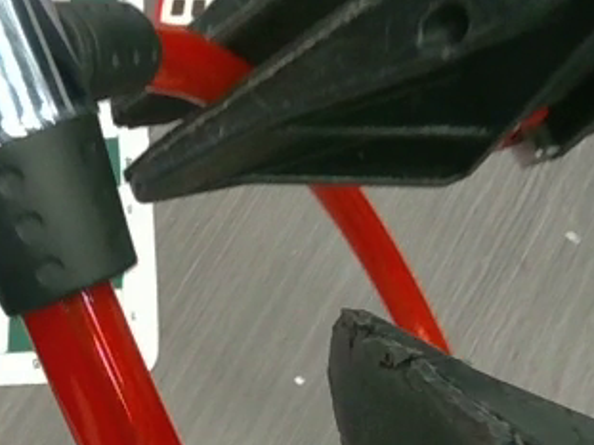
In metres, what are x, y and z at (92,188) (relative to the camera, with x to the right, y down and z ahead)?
(-0.025, -0.004, 0.101)

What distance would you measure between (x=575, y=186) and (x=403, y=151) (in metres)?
0.391

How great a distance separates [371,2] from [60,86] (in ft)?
0.251

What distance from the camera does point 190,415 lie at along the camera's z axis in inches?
19.11

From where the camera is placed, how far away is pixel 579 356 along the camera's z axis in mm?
511

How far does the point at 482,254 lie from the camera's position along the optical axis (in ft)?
1.761

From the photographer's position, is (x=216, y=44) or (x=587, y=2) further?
(x=216, y=44)

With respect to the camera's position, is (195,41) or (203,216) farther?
(203,216)

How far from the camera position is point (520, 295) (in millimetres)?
527

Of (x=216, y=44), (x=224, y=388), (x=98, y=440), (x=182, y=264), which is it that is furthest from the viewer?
(x=182, y=264)

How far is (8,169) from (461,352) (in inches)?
17.35

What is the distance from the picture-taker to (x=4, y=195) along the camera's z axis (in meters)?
0.096

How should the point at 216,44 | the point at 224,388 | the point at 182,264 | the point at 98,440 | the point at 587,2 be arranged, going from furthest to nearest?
the point at 182,264 → the point at 224,388 → the point at 216,44 → the point at 587,2 → the point at 98,440

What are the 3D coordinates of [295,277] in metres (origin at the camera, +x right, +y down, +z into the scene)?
(-0.003, 0.034, 0.526)

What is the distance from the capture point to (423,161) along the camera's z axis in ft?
0.652

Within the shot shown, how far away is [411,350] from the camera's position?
123 mm

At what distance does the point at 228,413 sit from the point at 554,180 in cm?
25.1

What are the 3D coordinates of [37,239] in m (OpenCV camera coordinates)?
(-0.032, 0.002, 0.097)

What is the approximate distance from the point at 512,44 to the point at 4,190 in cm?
10.3

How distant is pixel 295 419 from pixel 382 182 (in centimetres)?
30.8

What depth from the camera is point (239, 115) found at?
175mm

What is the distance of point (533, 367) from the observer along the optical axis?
508 millimetres

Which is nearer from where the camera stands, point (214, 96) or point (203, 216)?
point (214, 96)
